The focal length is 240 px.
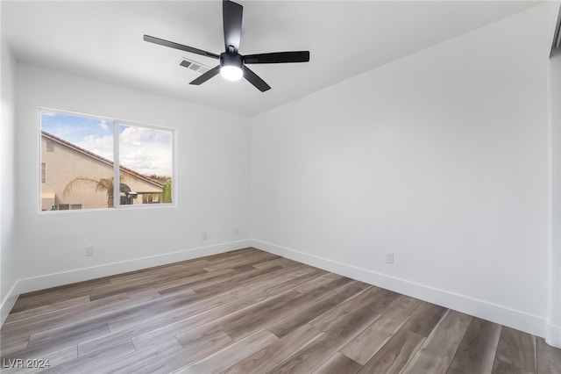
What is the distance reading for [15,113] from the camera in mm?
2666

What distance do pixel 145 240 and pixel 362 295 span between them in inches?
122

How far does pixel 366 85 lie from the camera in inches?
120

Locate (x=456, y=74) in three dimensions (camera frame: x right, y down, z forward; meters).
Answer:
(1.72, -1.11, 2.36)

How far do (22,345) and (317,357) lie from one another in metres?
2.23

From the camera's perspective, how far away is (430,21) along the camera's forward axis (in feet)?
6.94

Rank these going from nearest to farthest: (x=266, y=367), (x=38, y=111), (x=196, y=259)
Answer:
(x=266, y=367) → (x=38, y=111) → (x=196, y=259)

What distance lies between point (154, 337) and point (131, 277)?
1591 millimetres

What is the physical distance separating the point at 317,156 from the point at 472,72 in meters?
1.97

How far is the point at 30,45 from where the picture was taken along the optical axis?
7.83 ft

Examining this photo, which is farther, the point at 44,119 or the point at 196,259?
the point at 196,259

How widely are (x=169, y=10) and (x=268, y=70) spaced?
1.21 m

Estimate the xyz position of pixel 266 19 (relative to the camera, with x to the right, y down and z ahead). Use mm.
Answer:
(-117, -1432, 2059)

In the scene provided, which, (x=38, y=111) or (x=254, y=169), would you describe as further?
(x=254, y=169)

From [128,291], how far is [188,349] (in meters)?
1.47

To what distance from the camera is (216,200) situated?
4.39 metres

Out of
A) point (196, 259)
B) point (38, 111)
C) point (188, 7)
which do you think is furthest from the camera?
point (196, 259)

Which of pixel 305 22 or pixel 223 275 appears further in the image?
pixel 223 275

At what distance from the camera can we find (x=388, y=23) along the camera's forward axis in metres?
2.12

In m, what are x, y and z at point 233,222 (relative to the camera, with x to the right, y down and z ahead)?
(-0.90, 0.68, 4.61)

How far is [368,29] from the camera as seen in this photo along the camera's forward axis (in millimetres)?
2207

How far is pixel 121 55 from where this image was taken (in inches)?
102

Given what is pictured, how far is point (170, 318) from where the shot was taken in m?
2.23
